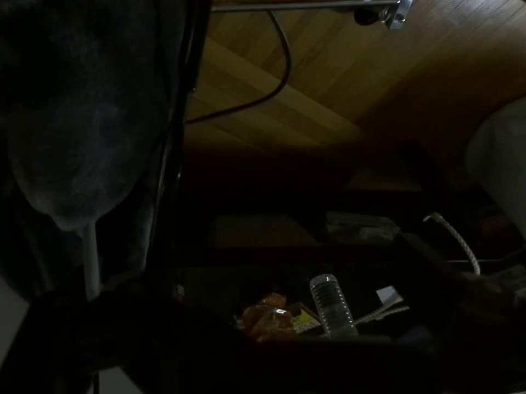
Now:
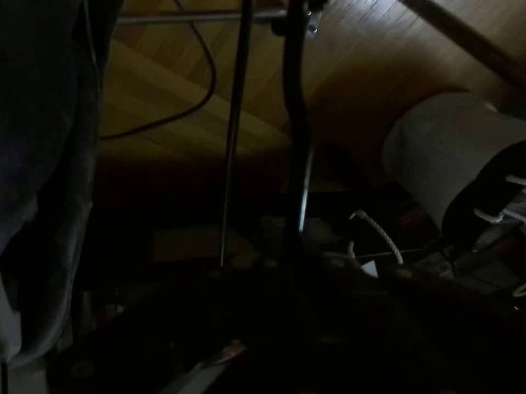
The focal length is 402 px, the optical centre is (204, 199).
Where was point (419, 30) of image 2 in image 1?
[523, 20]
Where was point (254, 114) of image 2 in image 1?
[327, 107]
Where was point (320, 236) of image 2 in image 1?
[388, 237]
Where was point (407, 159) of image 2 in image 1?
[494, 162]
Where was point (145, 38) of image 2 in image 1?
[223, 26]
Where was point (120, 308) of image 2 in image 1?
[180, 289]
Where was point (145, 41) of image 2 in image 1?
[222, 29]
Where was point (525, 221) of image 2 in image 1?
out of view
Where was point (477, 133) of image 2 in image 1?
out of view
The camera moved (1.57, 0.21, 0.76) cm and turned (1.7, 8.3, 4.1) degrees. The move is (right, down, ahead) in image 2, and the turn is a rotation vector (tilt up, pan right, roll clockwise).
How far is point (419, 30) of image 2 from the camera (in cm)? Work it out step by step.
Match in image 1: (523, 20)
Lens distortion: small
With the camera's turn undone = (523, 20) rotated by (-1.7, -8.3, -4.1) degrees = (423, 32)
Shift in x = 423 - 419 = 4 px, too small to triangulate
Depth ~ 110.6 cm
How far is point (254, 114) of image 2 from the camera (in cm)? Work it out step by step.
Match in image 1: (327, 107)
Lens distortion: small
With the camera's turn undone = (327, 107) rotated by (-1.7, -8.3, -4.1) degrees = (259, 116)
Shift in x = 259 - 254 = 5 px, too small to triangulate
Depth ~ 114.9 cm
